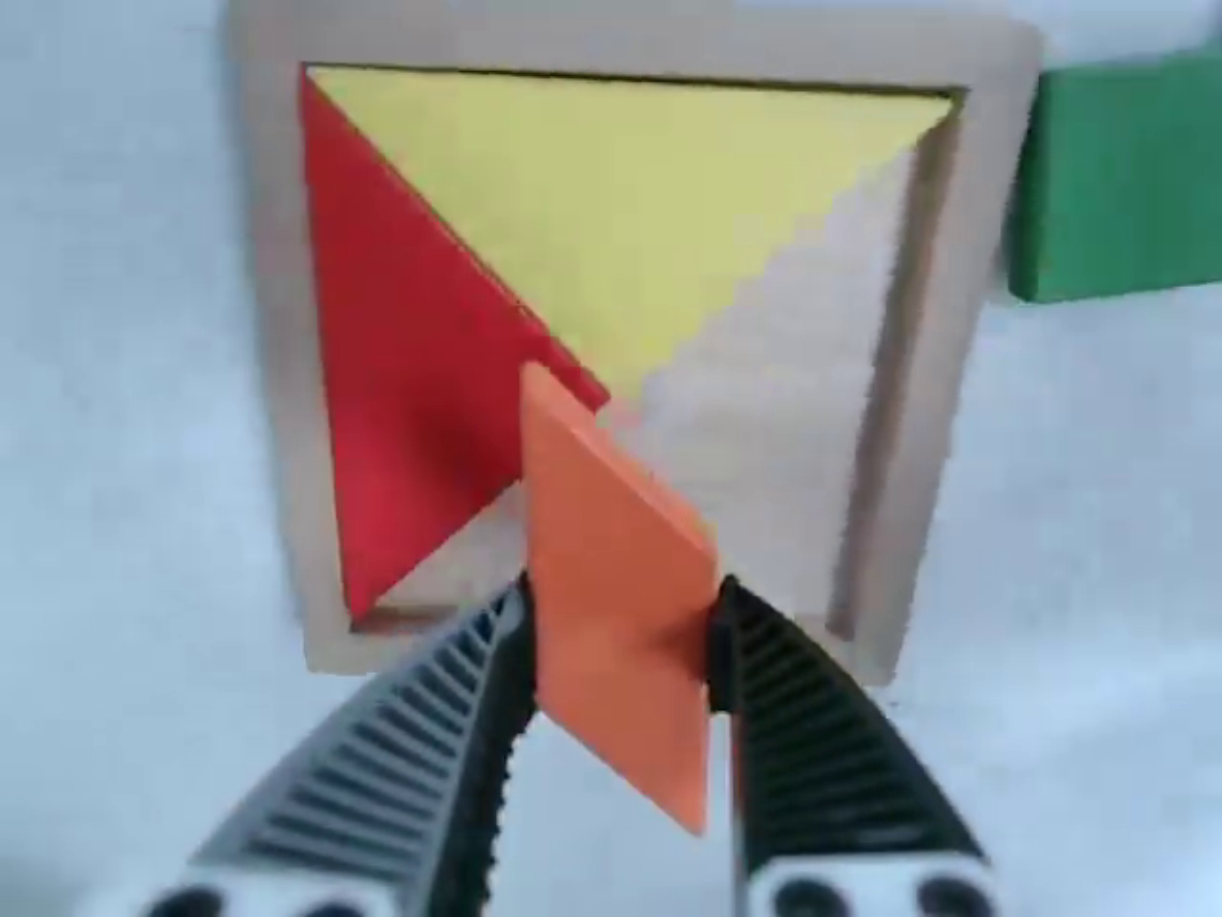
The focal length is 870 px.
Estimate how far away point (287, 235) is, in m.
0.139
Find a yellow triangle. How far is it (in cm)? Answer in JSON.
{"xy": [631, 191], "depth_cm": 13.3}
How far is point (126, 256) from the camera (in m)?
0.148
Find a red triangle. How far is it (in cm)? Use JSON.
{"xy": [403, 402], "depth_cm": 14.9}
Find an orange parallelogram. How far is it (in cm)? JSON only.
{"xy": [611, 537], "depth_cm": 11.9}
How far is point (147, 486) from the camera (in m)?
0.168
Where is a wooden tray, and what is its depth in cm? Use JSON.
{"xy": [270, 383], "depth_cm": 15.4}
